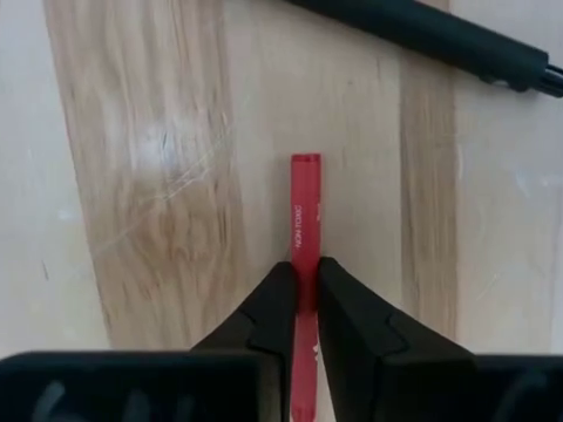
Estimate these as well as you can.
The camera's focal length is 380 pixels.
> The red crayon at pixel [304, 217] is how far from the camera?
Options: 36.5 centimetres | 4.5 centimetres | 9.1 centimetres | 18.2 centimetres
9.1 centimetres
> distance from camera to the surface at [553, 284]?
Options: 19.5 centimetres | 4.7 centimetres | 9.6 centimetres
9.6 centimetres
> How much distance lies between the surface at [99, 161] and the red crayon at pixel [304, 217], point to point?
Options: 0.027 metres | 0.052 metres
0.052 metres
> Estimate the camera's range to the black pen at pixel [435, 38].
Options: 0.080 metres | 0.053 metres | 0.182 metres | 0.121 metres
0.080 metres
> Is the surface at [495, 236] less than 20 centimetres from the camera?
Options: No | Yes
Yes
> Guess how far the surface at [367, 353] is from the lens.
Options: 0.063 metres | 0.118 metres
0.063 metres
